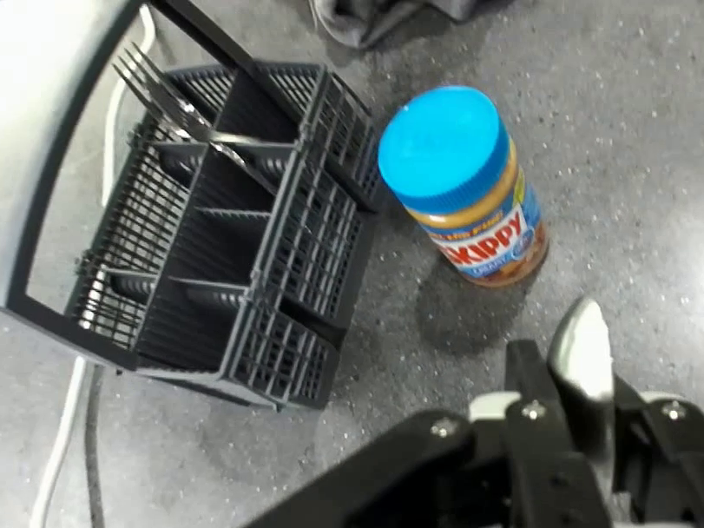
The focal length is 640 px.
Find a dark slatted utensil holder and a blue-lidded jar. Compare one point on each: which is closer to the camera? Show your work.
Dark slatted utensil holder: at (312, 244), depth ≈ 42.0 cm
Blue-lidded jar: at (443, 148), depth ≈ 33.3 cm
Depths: 33.3 < 42.0
Answer: blue-lidded jar
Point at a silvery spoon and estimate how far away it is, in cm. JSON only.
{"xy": [584, 348], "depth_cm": 15.5}
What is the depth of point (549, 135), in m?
0.47
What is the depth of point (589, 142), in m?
0.46
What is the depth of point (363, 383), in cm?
45.9
